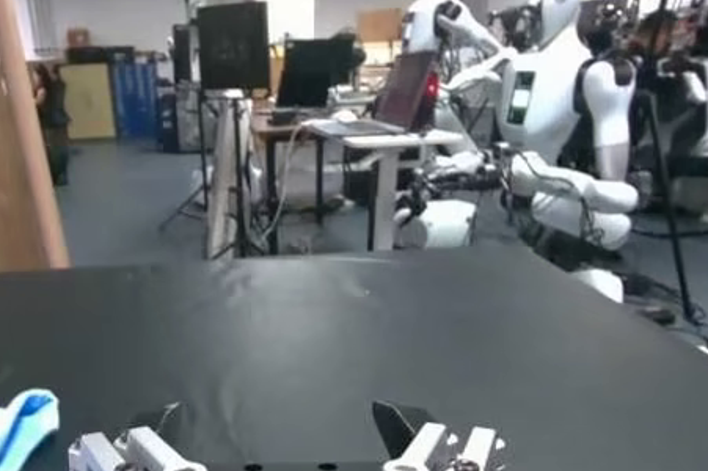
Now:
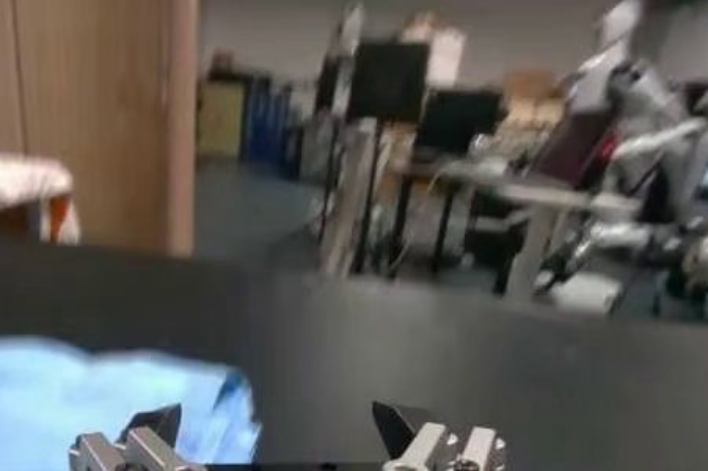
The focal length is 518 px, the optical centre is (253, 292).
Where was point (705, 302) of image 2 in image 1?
[530, 208]
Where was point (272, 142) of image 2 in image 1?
[146, 115]
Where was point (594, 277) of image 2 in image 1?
[448, 202]
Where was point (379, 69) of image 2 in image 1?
[222, 35]
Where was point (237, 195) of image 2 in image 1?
[119, 177]
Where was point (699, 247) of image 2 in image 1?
[510, 166]
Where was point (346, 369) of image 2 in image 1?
[159, 353]
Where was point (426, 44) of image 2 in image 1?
[265, 1]
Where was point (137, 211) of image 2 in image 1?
[3, 216]
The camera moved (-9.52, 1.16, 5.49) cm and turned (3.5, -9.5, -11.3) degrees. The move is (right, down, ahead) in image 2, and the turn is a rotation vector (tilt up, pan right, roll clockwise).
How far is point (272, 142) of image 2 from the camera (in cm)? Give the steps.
Match in image 1: (146, 115)
Lens distortion: small
With the camera's turn undone = (146, 115) rotated by (-3.5, 9.5, 11.3) degrees = (266, 143)
Disparity in x = 266 − 272 = -6 px, too small to triangulate
Depth ≈ 678.4 cm
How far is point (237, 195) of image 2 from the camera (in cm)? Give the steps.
Match in image 1: (119, 177)
Lens distortion: small
With the camera's turn undone = (119, 177) rotated by (-3.5, 9.5, 11.3) degrees = (229, 197)
Disparity in x = 229 − 237 = -8 px, too small to triangulate
Depth ≈ 523.1 cm
